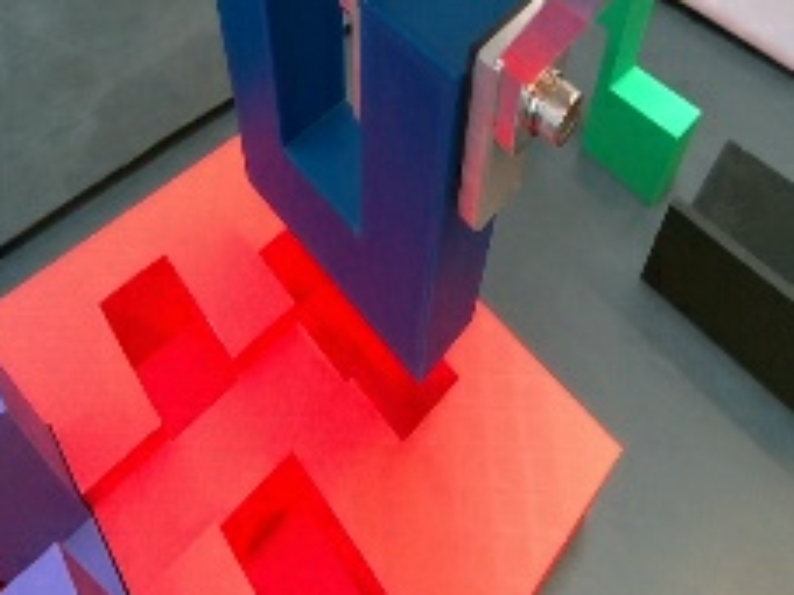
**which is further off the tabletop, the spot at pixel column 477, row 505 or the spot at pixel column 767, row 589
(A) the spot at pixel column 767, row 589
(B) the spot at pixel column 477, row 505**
(B) the spot at pixel column 477, row 505

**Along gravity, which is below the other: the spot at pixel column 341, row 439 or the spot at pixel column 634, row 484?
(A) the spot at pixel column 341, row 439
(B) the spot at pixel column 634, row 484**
(B) the spot at pixel column 634, row 484

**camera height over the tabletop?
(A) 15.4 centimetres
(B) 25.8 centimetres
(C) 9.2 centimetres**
(B) 25.8 centimetres

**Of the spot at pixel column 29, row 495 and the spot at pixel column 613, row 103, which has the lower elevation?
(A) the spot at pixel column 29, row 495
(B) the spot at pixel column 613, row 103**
(B) the spot at pixel column 613, row 103

